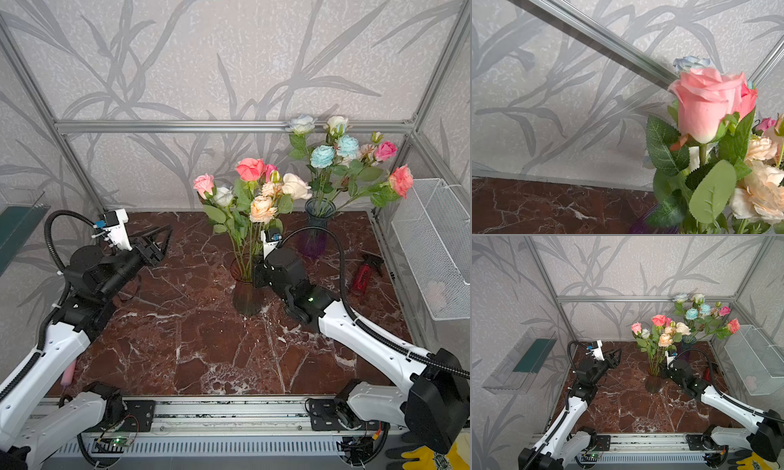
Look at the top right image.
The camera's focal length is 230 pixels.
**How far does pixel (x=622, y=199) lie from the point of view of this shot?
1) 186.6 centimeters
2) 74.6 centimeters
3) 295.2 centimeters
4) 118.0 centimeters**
2)

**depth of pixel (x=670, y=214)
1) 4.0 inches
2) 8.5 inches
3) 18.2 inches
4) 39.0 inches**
2)

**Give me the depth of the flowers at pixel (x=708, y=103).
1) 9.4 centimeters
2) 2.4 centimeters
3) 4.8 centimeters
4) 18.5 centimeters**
4)

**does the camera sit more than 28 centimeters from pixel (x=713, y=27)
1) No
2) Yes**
2)

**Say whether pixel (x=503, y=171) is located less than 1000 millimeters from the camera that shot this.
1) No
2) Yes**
2)

